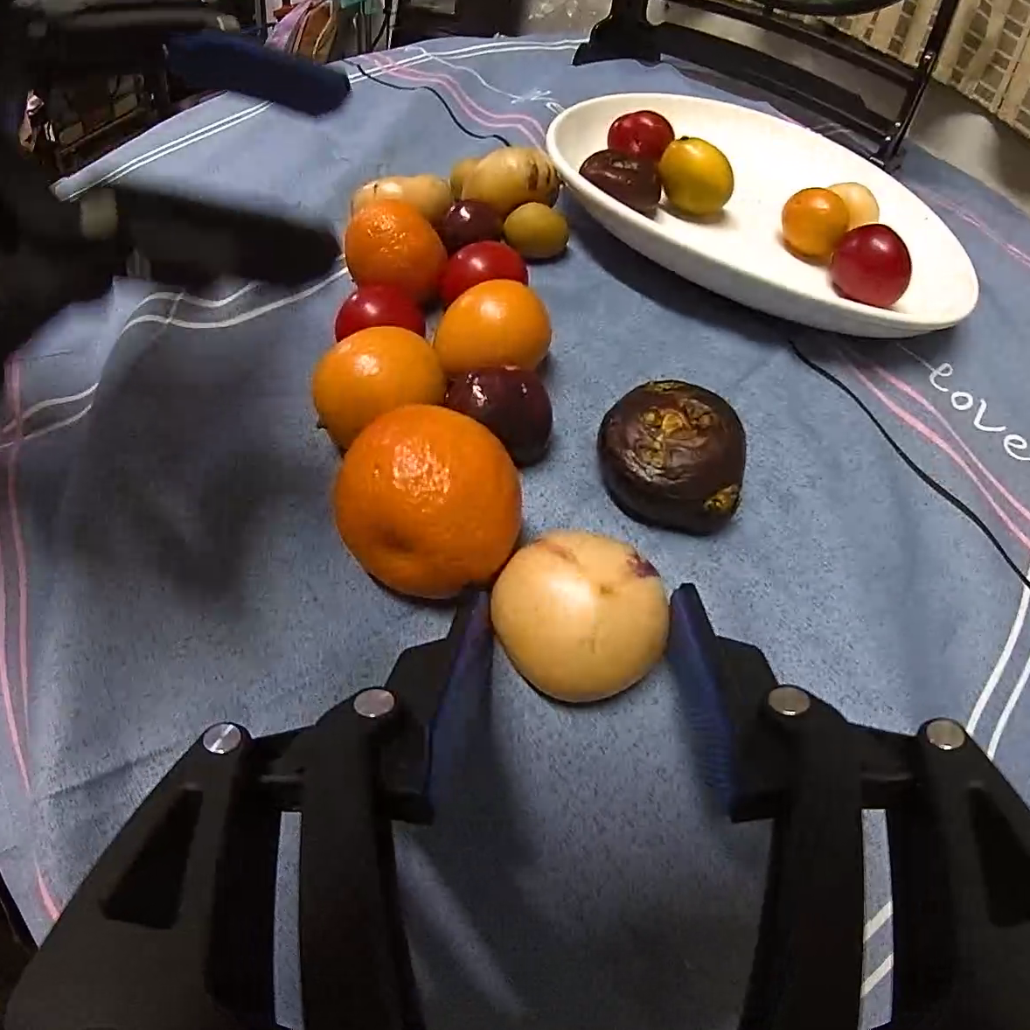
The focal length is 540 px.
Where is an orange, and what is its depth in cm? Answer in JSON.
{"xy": [428, 498], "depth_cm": 10.8}
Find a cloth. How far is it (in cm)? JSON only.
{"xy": [151, 578], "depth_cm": 11.6}
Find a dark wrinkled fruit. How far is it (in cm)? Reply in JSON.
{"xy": [632, 179], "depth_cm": 22.6}
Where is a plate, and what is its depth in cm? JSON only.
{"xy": [754, 278], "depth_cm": 18.1}
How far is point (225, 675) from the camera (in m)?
0.11
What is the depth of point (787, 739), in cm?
6.9
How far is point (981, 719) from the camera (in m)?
0.12
